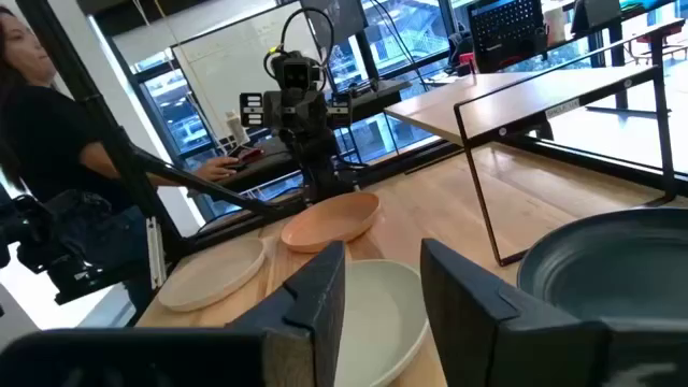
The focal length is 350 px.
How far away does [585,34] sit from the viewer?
2.398 m

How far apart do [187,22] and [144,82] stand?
626mm

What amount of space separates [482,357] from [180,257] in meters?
0.834

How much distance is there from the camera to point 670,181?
1.229ft

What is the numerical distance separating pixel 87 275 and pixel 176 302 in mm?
352

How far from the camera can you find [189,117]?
9.908 feet

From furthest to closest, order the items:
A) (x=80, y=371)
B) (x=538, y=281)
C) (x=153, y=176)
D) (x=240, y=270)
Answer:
1. (x=153, y=176)
2. (x=240, y=270)
3. (x=538, y=281)
4. (x=80, y=371)

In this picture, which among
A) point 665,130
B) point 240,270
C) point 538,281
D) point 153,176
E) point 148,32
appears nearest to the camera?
point 538,281

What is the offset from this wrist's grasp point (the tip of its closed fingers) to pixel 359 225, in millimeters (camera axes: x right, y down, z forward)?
(5, 30, 442)

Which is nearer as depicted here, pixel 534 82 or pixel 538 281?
pixel 538 281

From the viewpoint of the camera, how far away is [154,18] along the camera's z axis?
2780 millimetres

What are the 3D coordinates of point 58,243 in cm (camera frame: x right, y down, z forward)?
(-60.7, 10.3, 71.9)

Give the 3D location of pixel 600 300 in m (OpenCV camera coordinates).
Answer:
(0.206, 0.087, 0.284)

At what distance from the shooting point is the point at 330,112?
59.3 cm

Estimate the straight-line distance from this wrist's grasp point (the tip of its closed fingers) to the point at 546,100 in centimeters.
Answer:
31.7

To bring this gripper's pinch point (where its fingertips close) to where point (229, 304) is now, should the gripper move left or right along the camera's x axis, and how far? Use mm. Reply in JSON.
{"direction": "left", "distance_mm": 184}

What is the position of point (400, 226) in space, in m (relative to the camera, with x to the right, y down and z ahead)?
(0.078, 0.050, 0.539)

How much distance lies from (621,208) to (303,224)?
19.36 inches

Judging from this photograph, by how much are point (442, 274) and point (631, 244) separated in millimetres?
336

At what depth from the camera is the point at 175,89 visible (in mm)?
2947

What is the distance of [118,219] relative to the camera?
2.646 ft

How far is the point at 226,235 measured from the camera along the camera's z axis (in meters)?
0.795

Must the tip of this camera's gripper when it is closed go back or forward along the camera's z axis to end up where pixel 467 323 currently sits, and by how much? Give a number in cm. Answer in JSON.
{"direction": "back", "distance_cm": 3.7}

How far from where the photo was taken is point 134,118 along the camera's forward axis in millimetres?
2431

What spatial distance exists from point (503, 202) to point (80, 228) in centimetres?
85.5

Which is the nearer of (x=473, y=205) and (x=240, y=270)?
(x=473, y=205)

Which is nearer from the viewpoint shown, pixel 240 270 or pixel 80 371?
pixel 80 371
